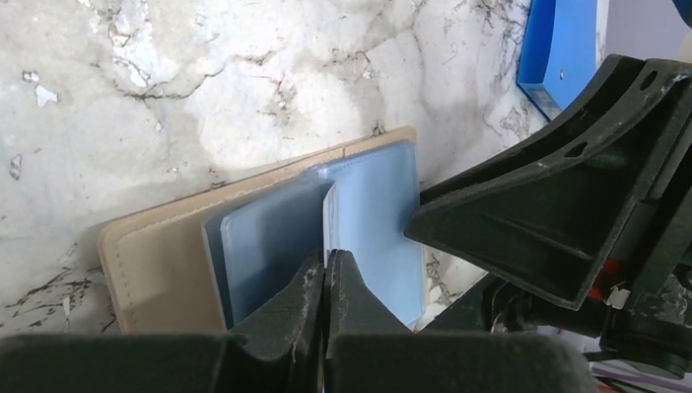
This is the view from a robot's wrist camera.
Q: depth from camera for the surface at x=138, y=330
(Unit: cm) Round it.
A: 12
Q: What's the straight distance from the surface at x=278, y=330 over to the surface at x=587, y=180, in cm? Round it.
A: 14
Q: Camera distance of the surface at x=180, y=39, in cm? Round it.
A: 13
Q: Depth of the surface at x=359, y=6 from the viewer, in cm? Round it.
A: 18
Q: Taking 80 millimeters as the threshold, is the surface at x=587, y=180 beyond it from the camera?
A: yes
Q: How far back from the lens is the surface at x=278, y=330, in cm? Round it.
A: 8
